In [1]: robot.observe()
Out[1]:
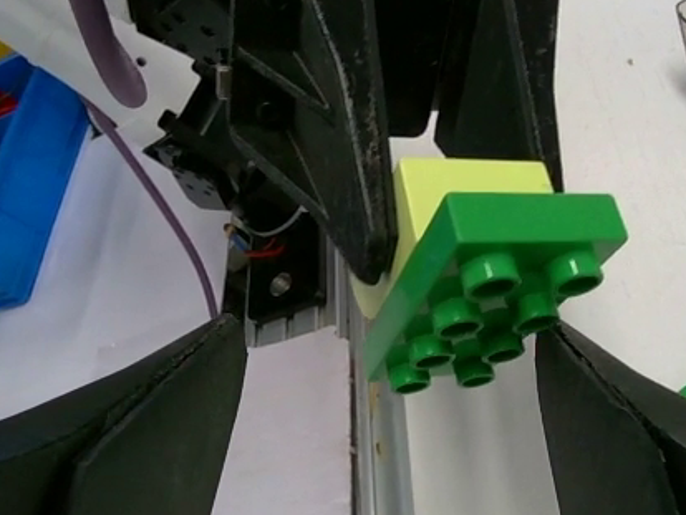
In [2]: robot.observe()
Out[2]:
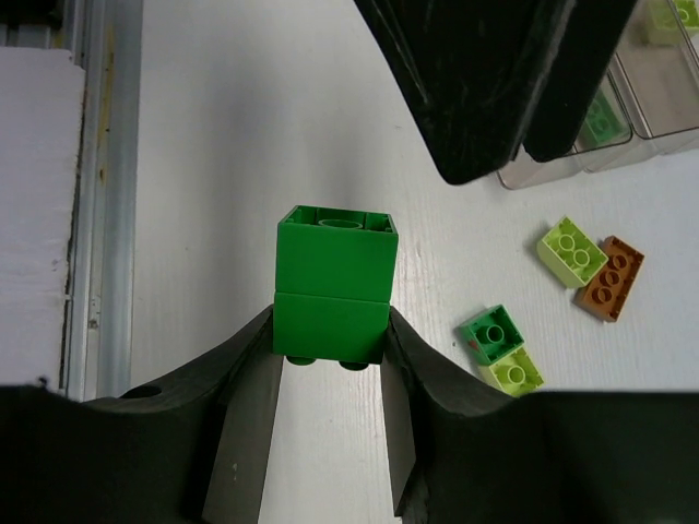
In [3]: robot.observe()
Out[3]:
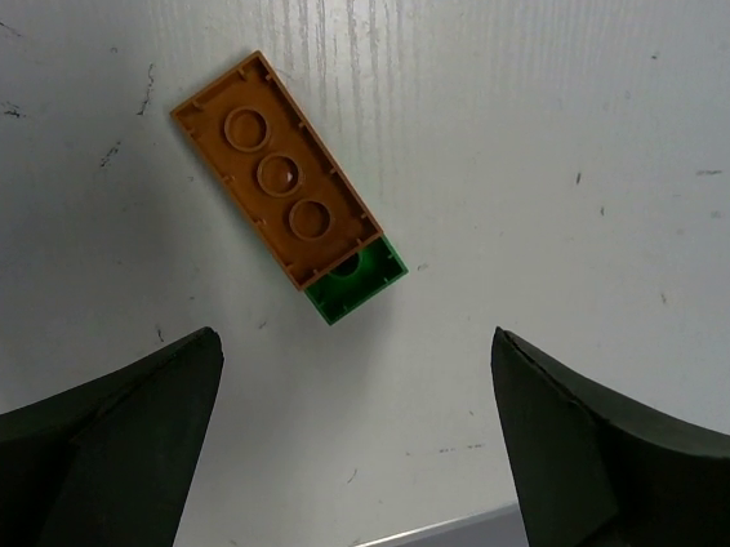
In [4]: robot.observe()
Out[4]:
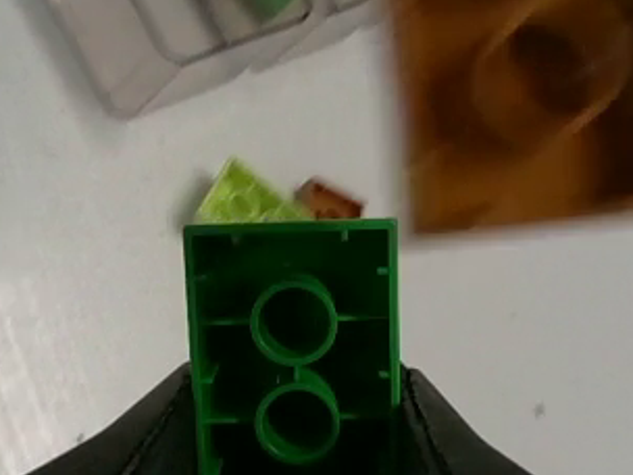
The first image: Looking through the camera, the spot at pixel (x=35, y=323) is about 72 cm away.
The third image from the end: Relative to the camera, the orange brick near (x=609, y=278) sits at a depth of 34 cm.
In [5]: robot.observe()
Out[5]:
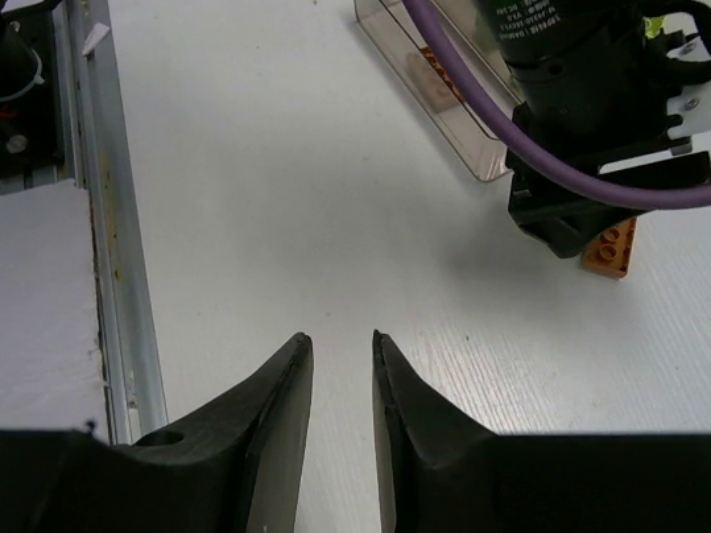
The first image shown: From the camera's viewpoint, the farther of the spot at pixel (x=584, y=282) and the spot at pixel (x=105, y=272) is the spot at pixel (x=105, y=272).
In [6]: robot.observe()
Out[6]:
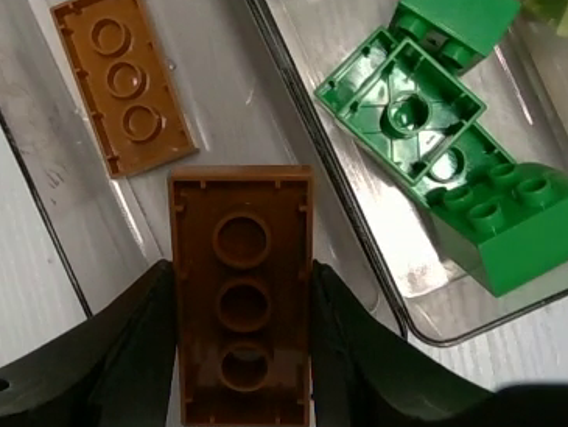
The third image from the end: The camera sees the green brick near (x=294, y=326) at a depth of 13 cm.
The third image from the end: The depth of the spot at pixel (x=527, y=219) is 8 cm.
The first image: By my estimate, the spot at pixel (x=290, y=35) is 17 cm from the camera.
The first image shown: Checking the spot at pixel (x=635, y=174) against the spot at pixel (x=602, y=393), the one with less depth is the spot at pixel (x=602, y=393).
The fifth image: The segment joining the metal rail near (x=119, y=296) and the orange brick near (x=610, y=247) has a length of 39 cm.
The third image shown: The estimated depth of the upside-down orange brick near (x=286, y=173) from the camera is 15 cm.
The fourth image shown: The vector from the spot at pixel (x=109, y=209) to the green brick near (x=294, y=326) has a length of 23 cm.
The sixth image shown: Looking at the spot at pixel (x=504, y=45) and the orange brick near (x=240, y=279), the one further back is the spot at pixel (x=504, y=45).
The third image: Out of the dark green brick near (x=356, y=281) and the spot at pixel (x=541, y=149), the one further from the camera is the spot at pixel (x=541, y=149).
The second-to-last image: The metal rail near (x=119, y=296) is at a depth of 42 cm.
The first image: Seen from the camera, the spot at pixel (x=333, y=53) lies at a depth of 13 cm.
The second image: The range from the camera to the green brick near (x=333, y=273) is 11 cm.
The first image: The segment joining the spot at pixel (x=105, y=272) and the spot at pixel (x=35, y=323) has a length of 10 cm.
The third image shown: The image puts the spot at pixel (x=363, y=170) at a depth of 18 cm.
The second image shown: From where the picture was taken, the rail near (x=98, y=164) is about 32 cm away.
